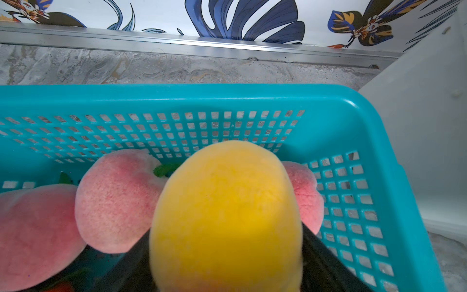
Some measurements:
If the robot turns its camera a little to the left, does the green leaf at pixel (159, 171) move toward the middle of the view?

yes

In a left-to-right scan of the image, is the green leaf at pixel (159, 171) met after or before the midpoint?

before

